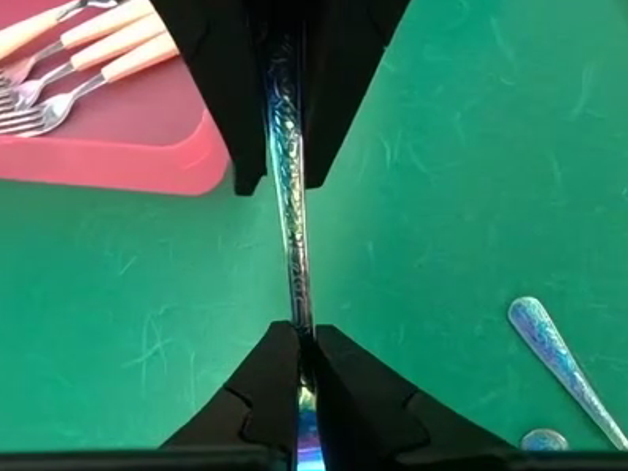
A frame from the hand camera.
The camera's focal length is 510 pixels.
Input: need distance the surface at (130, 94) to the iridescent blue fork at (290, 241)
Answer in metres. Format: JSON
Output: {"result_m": 0.275}
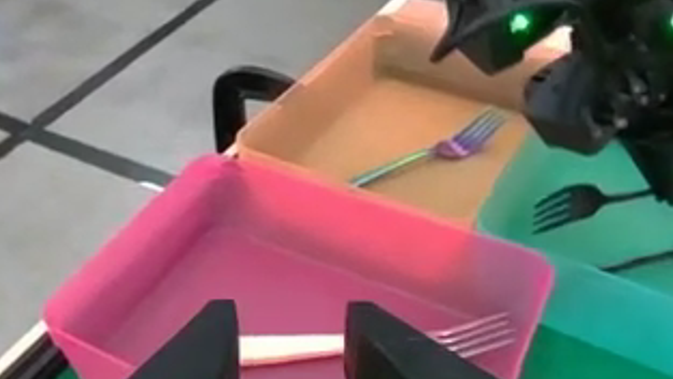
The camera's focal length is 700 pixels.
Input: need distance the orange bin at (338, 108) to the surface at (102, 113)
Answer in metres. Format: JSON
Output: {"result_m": 1.700}
